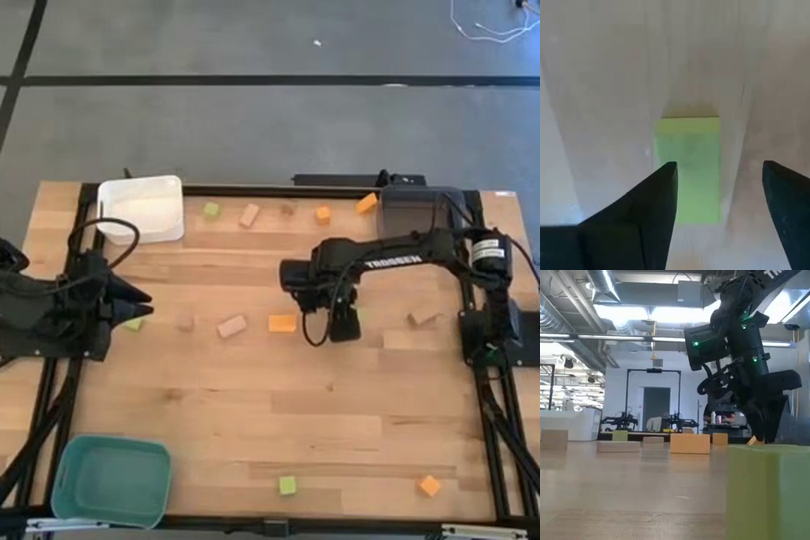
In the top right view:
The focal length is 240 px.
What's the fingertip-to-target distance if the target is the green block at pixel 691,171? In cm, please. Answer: 1.3 cm
